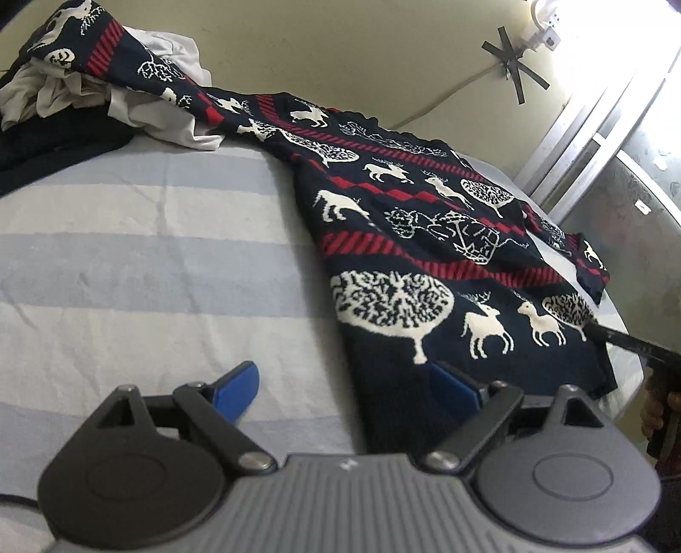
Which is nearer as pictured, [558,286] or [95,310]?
[95,310]

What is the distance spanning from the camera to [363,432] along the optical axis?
0.160 metres

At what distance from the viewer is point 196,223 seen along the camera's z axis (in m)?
0.207

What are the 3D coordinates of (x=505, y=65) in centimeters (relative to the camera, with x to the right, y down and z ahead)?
(32.4, -47.3, 48.0)

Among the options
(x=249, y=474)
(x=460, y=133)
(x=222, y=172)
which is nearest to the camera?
(x=249, y=474)

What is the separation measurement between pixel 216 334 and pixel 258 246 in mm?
77

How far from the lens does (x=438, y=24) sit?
1.313 feet

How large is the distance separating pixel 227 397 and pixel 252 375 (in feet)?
0.082

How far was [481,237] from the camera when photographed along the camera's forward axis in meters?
0.301

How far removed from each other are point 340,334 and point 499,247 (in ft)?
0.663

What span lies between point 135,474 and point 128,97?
0.316m

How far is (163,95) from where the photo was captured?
8.58 inches

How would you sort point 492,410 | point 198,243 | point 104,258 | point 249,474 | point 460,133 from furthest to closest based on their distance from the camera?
point 460,133, point 198,243, point 104,258, point 492,410, point 249,474

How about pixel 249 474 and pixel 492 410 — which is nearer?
pixel 249 474

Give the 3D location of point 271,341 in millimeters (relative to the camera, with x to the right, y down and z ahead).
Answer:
(-43, 27, 175)

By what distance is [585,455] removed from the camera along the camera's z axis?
5.1 cm

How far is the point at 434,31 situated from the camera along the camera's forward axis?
1.353 ft

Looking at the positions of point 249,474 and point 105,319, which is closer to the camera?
point 249,474

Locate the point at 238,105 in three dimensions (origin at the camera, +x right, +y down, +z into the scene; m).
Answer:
(-0.137, -0.233, 0.333)

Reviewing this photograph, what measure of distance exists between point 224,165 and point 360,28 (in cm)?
36.6

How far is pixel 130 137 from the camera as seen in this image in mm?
236

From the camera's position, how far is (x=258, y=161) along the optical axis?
0.943 ft

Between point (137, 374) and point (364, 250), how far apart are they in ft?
0.509
